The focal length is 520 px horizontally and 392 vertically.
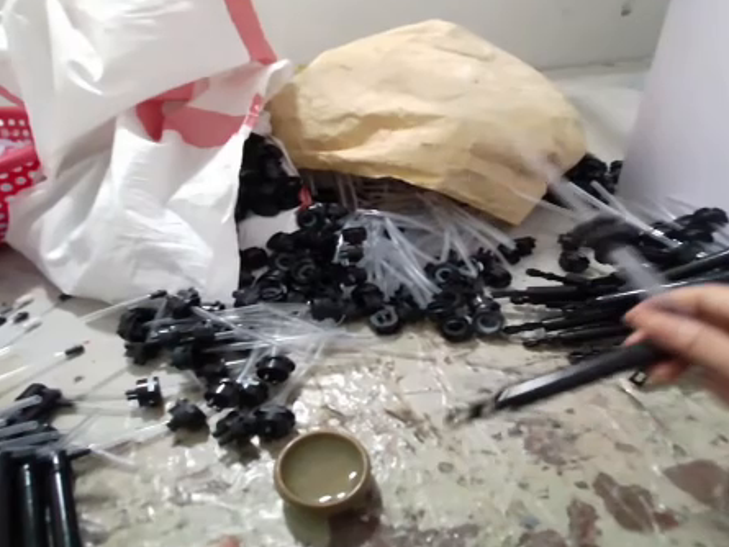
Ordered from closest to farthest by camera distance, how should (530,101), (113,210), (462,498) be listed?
(462,498), (113,210), (530,101)

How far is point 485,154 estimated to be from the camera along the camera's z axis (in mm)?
538

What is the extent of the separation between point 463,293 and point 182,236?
0.280m

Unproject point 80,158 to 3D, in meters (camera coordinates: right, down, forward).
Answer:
(-0.307, -0.164, 0.540)

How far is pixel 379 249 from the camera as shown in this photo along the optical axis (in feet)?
1.790

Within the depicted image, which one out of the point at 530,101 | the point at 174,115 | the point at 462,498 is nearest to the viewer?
the point at 462,498

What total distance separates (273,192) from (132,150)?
159 mm

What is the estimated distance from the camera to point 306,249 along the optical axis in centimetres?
54.2

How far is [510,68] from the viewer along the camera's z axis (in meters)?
0.710

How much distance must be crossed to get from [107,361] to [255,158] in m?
0.330

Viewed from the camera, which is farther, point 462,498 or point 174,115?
point 174,115

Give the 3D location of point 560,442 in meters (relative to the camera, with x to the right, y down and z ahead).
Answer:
(0.135, 0.151, 0.396)

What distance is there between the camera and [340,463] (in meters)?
0.369

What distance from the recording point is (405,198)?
2.094 feet

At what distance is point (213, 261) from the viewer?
0.489 m

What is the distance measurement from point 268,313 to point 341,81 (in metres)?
0.407

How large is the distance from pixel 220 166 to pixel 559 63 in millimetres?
1275

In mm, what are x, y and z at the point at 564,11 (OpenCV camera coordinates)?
(524, -900, 1226)

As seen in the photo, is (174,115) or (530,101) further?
(530,101)

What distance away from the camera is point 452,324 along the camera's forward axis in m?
0.479

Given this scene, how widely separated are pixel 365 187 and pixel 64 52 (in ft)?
1.266

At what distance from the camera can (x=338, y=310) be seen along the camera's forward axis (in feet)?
1.591
